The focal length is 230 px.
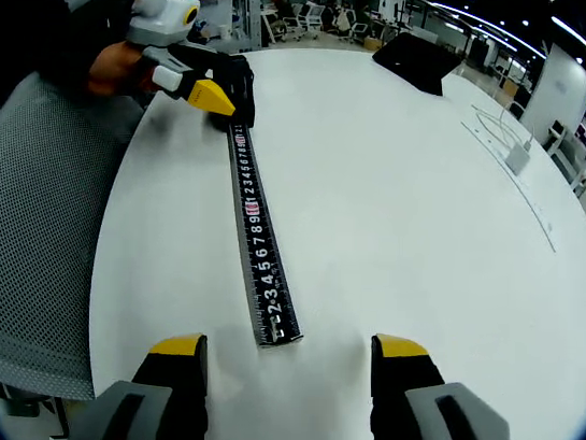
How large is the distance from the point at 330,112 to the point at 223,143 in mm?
153

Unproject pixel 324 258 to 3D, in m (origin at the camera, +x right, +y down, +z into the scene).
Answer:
(0.023, 0.029, 0.167)

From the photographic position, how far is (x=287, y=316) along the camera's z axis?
128mm

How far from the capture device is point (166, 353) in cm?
7.6

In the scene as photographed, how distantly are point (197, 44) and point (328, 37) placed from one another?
4.631 meters

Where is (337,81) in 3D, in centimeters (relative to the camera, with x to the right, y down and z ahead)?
(8.6, -26.3, 37.0)

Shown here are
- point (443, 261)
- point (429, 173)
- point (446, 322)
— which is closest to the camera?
point (446, 322)

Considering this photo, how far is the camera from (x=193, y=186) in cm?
20.5

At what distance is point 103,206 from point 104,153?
3.27 inches

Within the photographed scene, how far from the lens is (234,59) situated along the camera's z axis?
211 millimetres

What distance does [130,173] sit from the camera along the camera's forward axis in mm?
219

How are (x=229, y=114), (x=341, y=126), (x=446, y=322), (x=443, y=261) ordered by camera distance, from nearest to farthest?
(x=446, y=322) → (x=443, y=261) → (x=229, y=114) → (x=341, y=126)

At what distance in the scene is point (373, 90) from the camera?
14.06 inches

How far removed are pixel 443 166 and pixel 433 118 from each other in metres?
0.146

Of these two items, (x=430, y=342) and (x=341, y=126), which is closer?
(x=430, y=342)

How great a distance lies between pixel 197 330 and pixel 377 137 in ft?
0.923

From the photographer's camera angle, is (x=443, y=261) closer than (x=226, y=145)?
Yes

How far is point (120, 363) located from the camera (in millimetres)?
109

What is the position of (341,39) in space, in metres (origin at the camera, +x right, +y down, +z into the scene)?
(0.977, -3.508, 3.330)

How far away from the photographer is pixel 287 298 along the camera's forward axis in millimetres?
135

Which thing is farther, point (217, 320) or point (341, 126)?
point (341, 126)

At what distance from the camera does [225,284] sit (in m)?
0.153

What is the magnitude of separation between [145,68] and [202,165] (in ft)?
0.475
